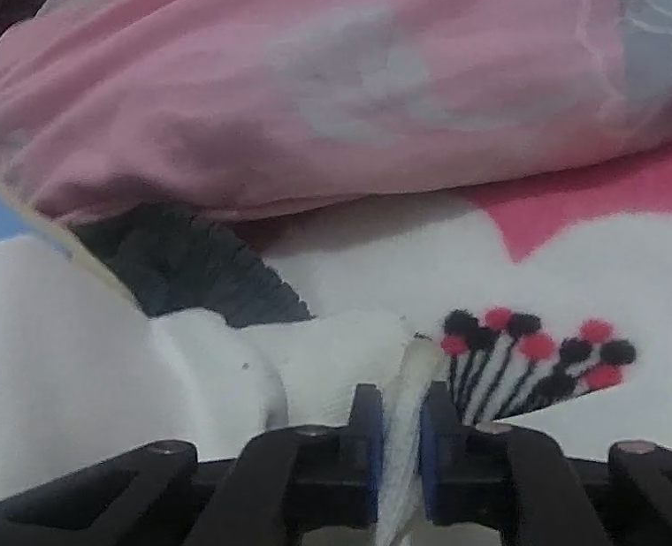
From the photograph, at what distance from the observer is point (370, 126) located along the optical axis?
0.224 meters

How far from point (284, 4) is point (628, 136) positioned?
0.453ft

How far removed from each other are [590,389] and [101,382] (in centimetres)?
12.9

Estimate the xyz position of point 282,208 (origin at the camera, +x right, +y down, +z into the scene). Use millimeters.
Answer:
(-20, -24, 248)

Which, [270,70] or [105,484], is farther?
[270,70]

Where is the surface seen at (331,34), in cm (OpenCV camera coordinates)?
(-0.3, -8.4, 22.2)

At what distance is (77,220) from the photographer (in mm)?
236

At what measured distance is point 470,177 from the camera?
0.237 meters

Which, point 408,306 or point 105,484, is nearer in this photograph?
point 105,484

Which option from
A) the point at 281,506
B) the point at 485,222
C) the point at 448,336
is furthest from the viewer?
the point at 485,222

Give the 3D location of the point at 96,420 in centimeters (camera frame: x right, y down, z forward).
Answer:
(-4.9, 3.0, 12.7)

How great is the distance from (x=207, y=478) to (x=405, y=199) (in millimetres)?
179

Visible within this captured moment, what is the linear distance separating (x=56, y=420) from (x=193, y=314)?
2.64 inches

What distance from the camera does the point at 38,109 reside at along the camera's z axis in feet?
0.804

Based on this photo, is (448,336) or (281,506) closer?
(281,506)

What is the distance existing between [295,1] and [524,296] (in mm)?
134

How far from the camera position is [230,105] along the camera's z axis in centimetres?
22.3

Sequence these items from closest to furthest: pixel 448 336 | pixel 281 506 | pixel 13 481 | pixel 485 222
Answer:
pixel 281 506 → pixel 13 481 → pixel 448 336 → pixel 485 222

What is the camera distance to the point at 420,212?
9.91 inches

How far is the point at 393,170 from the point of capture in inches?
9.12

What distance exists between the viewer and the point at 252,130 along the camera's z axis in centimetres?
22.4

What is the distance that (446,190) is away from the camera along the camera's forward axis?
256 millimetres

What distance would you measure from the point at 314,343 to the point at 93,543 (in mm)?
115
